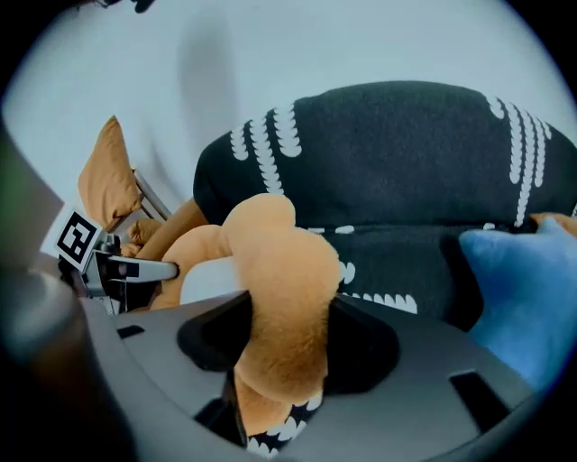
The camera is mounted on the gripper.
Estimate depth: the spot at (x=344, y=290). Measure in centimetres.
around 21.2 centimetres
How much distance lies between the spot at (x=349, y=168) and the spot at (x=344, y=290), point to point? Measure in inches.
around 8.6 inches
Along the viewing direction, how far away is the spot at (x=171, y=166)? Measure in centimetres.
around 47.5 centimetres
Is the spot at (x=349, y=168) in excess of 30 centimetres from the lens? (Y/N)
N
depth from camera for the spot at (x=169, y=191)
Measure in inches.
around 24.1 inches
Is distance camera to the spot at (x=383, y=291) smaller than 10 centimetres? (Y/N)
N
